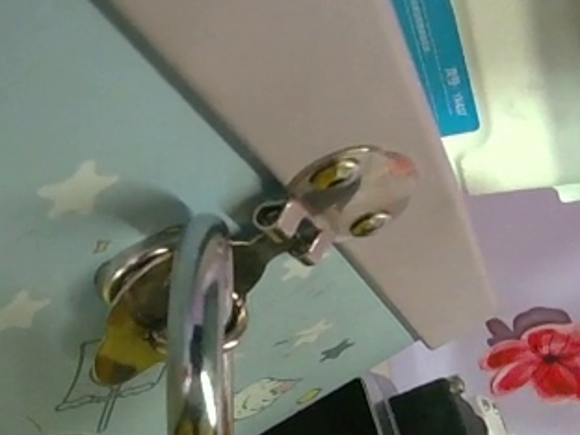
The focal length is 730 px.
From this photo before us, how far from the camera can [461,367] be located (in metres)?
0.709

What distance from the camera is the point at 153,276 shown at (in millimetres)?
82

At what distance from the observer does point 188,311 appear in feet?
0.235

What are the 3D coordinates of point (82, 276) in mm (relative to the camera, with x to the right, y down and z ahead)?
(-24, 7, 81)

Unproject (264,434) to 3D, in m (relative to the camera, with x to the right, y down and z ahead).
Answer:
(-0.007, 0.060, 0.201)

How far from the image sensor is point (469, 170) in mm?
387

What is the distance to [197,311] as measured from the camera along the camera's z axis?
0.072 meters

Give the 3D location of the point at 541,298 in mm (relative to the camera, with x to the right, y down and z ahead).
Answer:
(232, 76, 712)

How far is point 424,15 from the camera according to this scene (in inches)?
12.53

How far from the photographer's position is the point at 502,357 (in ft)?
2.302

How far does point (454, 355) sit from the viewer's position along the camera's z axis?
71.5cm

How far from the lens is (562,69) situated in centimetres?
32.7
